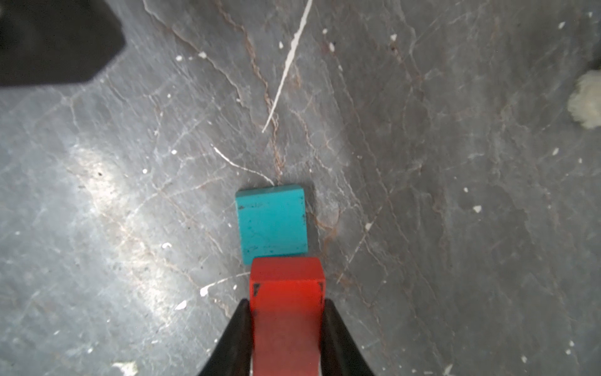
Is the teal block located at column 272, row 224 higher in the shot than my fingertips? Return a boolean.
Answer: true
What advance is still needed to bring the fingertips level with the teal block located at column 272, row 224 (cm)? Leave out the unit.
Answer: 1.4
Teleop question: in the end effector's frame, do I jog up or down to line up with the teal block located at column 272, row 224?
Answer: up
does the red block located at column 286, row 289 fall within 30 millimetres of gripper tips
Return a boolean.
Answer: true
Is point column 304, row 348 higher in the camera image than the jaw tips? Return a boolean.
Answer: false
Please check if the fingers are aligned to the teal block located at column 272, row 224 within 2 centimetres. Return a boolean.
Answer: false
